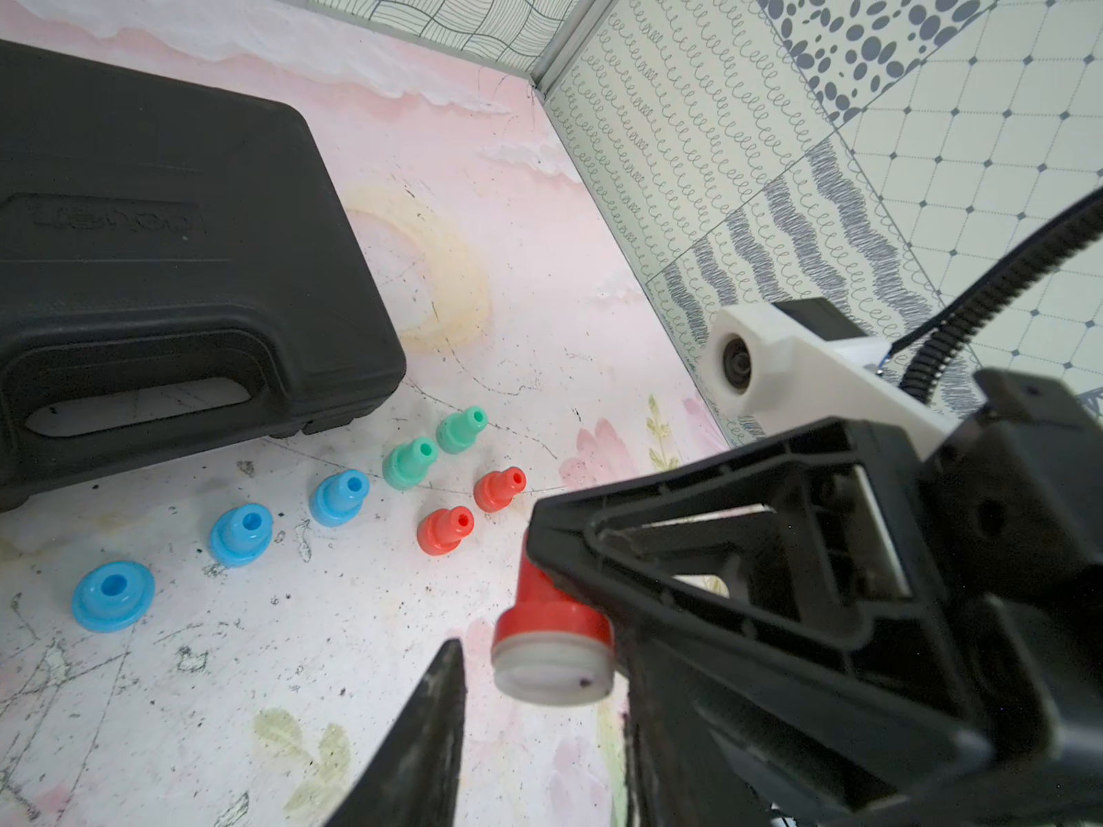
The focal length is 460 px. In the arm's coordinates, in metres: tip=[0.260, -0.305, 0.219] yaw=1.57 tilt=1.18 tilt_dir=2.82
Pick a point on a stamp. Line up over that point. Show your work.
Stamp: at (554, 645)
Going straight down, the gripper lands at: (548, 664)
Error right in the image ≈ -0.002 m
Error up in the image ≈ 0.003 m
Image right, in the arm's axes = (cos(yaw), sin(yaw)) = (cos(1.57), sin(1.57)) = (0.001, 1.000)
Image up, in the arm's axes = (-sin(yaw), cos(yaw)) = (-1.000, 0.001)
Move = error right · image right + error up · image up = -0.002 · (0.001, 1.000) + 0.003 · (-1.000, 0.001) = (-0.003, -0.002) m
Target = tip + move = (0.260, -0.305) + (-0.003, -0.002) = (0.257, -0.307) m
Length of the move = √((-0.003)² + (-0.002)²) = 0.004 m
Lined up to begin with (within 0.02 m)? 0.004 < 0.02, so yes
